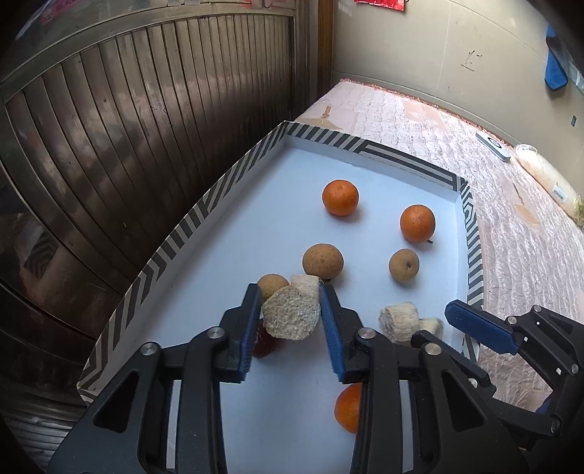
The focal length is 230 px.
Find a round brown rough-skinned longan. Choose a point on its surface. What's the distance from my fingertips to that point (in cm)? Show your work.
Where the fingertips would meet: pixel (288, 297), depth ≈ 13.1 cm
Round brown rough-skinned longan: pixel (323, 262), depth ≈ 14.5 cm
Forward = object depth − fingertip depth = 14.5 − 13.1 = 1.4 cm
Right of the fingertips ≈ 2.3 cm
Down from the fingertips ≈ -1.9 cm
Distance = √(forward² + right² + down²) = √(1.4² + 2.3² + (-1.9)²) = 3.3 cm
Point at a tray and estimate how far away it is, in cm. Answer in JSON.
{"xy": [254, 224], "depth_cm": 19.3}
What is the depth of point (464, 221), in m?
0.174
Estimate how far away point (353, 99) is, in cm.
39.2
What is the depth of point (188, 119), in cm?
26.0
